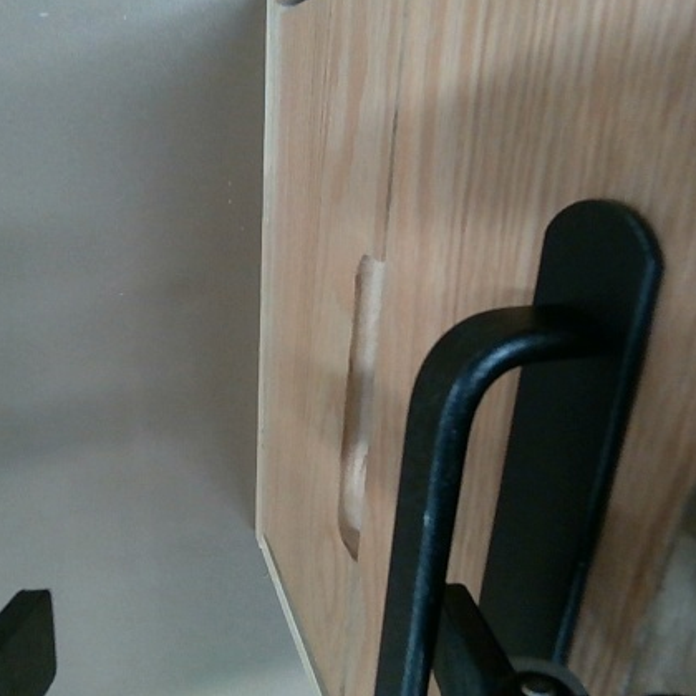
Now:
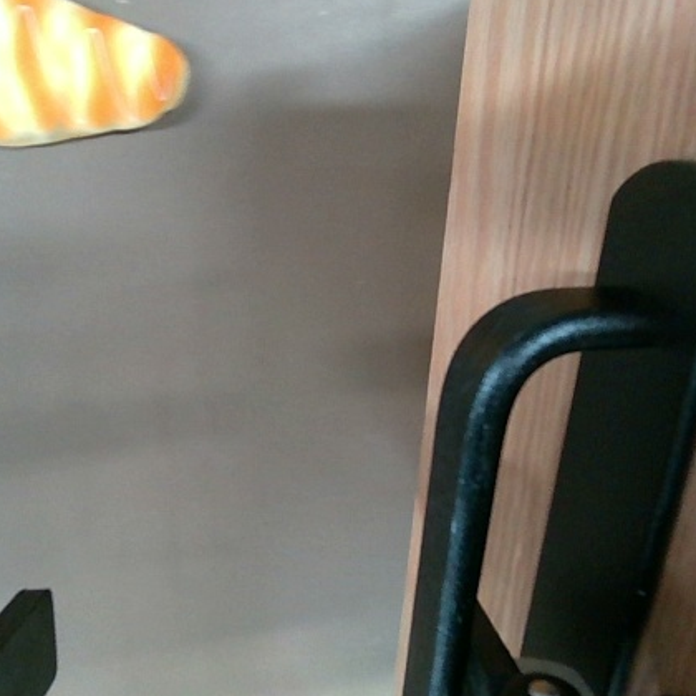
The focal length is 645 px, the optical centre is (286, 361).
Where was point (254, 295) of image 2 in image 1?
[6, 311]
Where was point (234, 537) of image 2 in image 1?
[20, 562]
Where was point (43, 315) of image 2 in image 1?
out of view
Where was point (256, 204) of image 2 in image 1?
out of view
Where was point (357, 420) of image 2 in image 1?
[138, 433]
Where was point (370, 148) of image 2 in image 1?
[114, 154]
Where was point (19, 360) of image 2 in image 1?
out of view
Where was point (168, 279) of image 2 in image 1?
out of view
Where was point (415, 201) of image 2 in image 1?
[170, 208]
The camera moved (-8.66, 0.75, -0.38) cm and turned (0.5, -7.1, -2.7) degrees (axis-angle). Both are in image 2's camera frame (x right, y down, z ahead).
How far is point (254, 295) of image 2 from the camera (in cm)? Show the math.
In image 1: (6, 311)
Lens distortion: small
With the camera's turn undone = (6, 311) rotated by (-0.5, 7.1, 2.7) degrees = (99, 308)
Parallax in x = 99 − 254 = -155 px
Pixels from centre = 99 − 286 = -187 px
Depth = (focal length × move right − pixels from centre × move ahead) ÷ parallax = (645 × (-8.66) − (-187) × (-0.38)) ÷ (-155) = (-5585.7 − 71.06) ÷ (-155) = -5656.76 ÷ (-155) = 36.5 cm
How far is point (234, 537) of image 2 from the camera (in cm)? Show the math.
In image 1: (20, 562)
Lens distortion: small
With the camera's turn undone = (20, 562) rotated by (-0.5, 7.1, 2.7) degrees = (100, 549)
Parallax in x = 100 − 234 = -134 px
Pixels from centre = 100 − 286 = -186 px
Depth = (focal length × move right − pixels from centre × move ahead) ÷ parallax = (645 × (-8.66) − (-186) × (-0.38)) ÷ (-134) = (-5585.7 − 70.68) ÷ (-134) = -5656.38 ÷ (-134) = 42.2 cm
